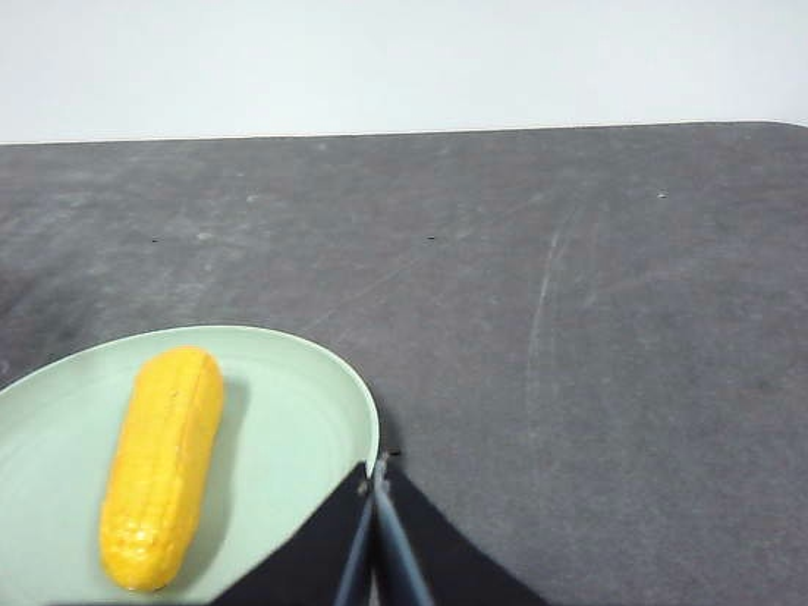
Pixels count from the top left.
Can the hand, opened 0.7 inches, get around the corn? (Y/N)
N
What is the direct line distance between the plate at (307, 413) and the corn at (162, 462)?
3.4 inches
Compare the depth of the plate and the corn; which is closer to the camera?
the corn
